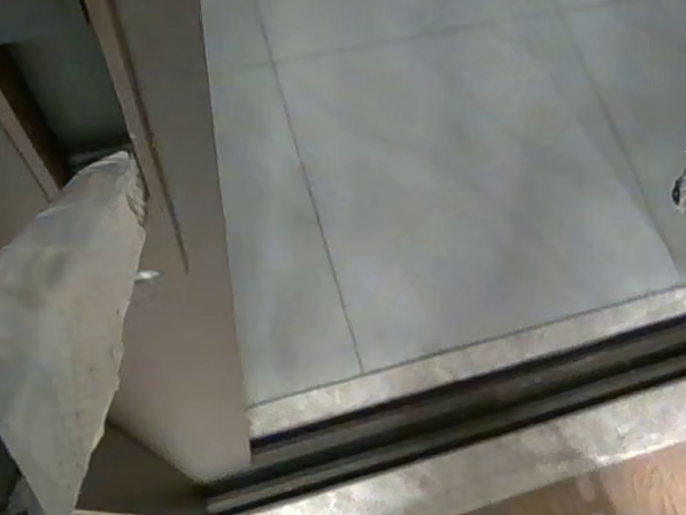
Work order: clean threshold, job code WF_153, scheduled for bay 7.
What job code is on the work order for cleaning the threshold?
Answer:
WF_153
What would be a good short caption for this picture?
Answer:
Looking down at a doorway threshold
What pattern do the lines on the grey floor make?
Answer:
A grid of large tiles
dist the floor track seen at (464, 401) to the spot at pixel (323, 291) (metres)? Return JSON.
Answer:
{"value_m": 0.30}
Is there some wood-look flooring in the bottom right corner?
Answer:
Yes, a small patch
